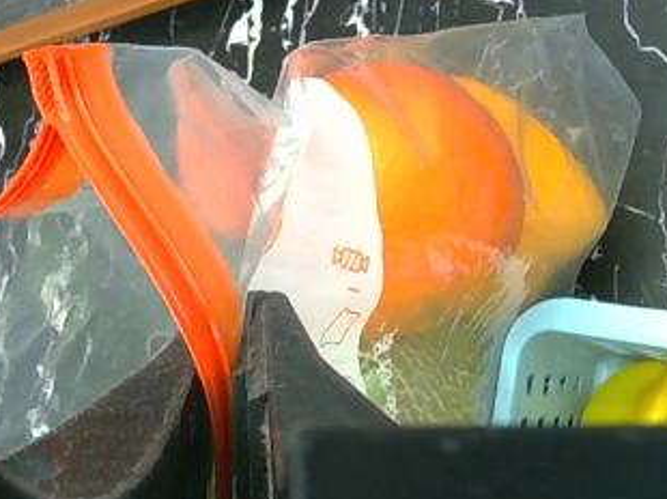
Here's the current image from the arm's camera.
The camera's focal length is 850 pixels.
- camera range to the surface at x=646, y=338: 256 millimeters
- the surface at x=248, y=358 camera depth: 114 millimeters
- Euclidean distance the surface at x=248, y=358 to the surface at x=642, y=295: 262 millimeters
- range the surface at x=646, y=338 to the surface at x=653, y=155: 115 millimeters
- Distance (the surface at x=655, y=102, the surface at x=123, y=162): 288 millimeters
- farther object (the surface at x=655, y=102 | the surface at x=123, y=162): the surface at x=655, y=102
